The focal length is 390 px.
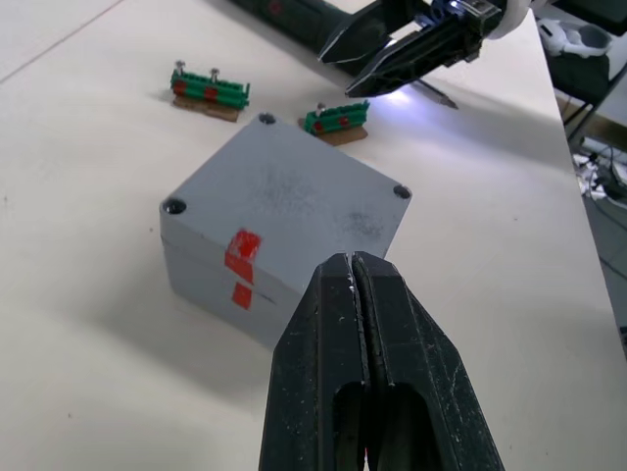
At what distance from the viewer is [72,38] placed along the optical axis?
0.26 metres

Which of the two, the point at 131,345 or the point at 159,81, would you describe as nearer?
the point at 131,345

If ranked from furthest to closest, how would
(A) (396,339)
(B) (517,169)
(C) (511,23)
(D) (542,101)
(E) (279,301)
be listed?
(D) (542,101) > (B) (517,169) > (C) (511,23) > (E) (279,301) > (A) (396,339)

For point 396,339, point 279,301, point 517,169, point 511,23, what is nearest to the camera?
point 396,339

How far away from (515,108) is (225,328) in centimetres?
34.8

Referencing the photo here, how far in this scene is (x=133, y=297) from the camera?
0.17 m

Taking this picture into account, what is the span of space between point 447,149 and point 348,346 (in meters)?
0.26

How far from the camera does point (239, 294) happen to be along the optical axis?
0.480 feet

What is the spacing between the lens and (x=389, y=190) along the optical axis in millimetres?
159

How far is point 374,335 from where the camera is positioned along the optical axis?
0.07 metres

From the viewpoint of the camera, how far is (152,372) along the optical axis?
149mm

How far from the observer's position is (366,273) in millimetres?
78

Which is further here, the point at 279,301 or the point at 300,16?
the point at 300,16

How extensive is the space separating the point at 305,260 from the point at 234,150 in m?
0.05

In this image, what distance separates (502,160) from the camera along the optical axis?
1.004 ft

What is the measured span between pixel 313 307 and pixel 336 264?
14mm

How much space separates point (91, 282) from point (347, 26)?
0.713ft

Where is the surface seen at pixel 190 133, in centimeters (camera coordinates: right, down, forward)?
(-7.5, -6.1, 23.4)

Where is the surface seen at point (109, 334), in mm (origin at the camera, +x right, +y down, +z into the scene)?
(-82, 40, 153)

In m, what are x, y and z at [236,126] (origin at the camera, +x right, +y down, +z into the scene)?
(-0.049, -0.069, 0.248)

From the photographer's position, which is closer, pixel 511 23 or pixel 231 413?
pixel 231 413

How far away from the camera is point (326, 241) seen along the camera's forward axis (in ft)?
0.44

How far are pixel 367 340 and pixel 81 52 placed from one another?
28.7cm
